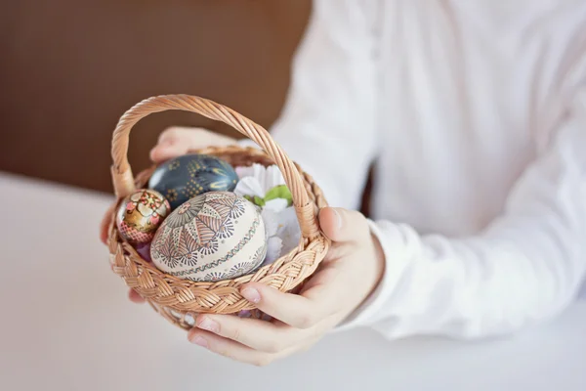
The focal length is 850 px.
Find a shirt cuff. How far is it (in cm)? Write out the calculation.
Pixel: (387, 280)
Edges: (362, 325), (398, 227)
Apparent size = √((398 − 362)² + (325 − 227)²) = 104 px
Physical size ≈ 7.0 cm
Distance from the camera = focal length × physical size / apparent size = 850 × 7.0 / 104 = 57.2 cm
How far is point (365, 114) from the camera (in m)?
0.773
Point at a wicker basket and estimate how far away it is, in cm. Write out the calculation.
Pixel: (222, 290)
Edges: (159, 97), (253, 308)
Apparent size = √((253 − 159)² + (308 − 97)²) = 231 px
Physical size ≈ 13.4 cm
Distance from the camera = focal length × physical size / apparent size = 850 × 13.4 / 231 = 49.3 cm
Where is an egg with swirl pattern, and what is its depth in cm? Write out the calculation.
Pixel: (192, 177)
Edges: (148, 183), (235, 172)
Apparent size = √((235 − 148)² + (183 − 172)²) = 88 px
Physical size ≈ 5.8 cm
Distance from the camera = focal length × physical size / apparent size = 850 × 5.8 / 88 = 56.0 cm
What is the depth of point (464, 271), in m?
0.596
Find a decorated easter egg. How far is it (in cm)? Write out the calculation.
Pixel: (211, 238)
Edges: (150, 252), (264, 226)
Apparent size = √((264 − 150)² + (252 − 226)²) = 117 px
Physical size ≈ 6.9 cm
Distance from the camera = focal length × physical size / apparent size = 850 × 6.9 / 117 = 50.1 cm
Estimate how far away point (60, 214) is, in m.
0.778
